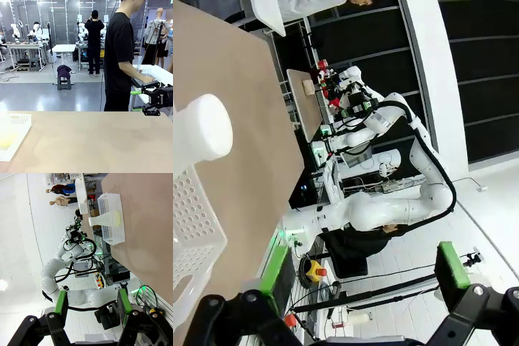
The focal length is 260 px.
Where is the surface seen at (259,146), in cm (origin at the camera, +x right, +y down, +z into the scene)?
(-24.7, -7.5, 71.8)

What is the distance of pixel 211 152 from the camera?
0.607ft

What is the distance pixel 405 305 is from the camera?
8.792 feet

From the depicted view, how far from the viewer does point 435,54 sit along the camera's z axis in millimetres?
4175

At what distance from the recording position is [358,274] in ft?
9.511

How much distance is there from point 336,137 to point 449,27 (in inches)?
142.70

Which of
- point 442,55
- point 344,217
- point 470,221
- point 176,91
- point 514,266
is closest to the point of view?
point 176,91

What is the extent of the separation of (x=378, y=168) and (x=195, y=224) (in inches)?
143.89

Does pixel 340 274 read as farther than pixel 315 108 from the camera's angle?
Yes

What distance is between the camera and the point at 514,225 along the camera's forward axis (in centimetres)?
328.4

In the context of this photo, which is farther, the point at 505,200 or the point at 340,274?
the point at 505,200

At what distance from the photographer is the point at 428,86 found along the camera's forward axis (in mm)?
4369

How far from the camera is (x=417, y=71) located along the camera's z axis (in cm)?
442.2

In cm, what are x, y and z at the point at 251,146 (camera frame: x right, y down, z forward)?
(-24.9, -7.0, 65.9)

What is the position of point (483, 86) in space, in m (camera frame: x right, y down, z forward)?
(2.709, -1.750, 4.479)

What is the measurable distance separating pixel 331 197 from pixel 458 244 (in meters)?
2.177

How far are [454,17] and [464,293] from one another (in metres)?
5.292

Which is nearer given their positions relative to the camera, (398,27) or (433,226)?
(433,226)

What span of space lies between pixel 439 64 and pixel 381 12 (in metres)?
1.441

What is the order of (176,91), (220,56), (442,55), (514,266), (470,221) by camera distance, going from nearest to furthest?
(176,91) → (220,56) → (514,266) → (470,221) → (442,55)

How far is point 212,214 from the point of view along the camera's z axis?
0.307 m

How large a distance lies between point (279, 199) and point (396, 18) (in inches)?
180.75

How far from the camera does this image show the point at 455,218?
3877 mm
